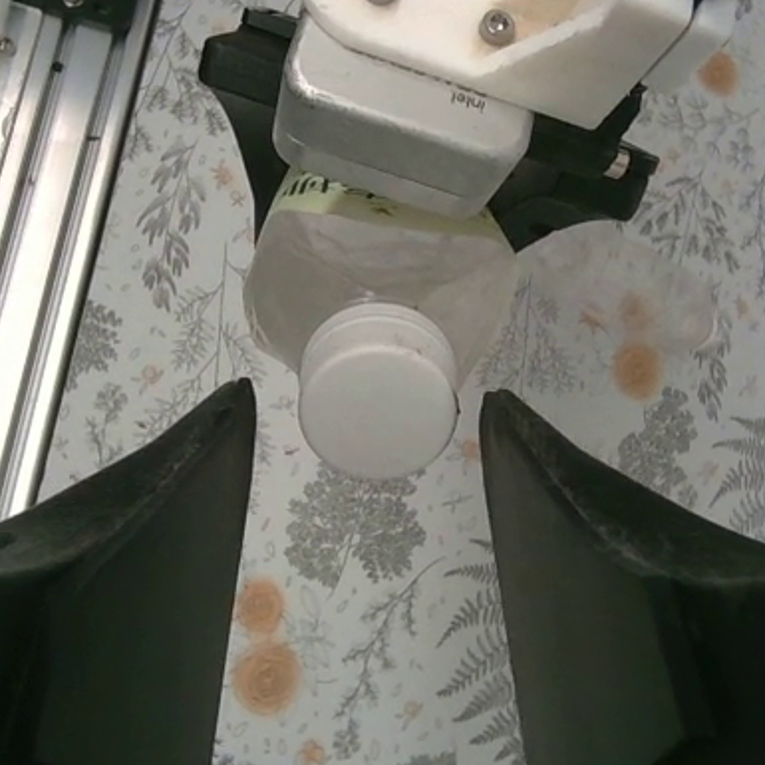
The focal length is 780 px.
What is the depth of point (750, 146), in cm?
63.4
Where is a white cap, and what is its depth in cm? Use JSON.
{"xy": [376, 392], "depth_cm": 14.0}
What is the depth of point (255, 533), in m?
0.470
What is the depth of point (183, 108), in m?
0.497
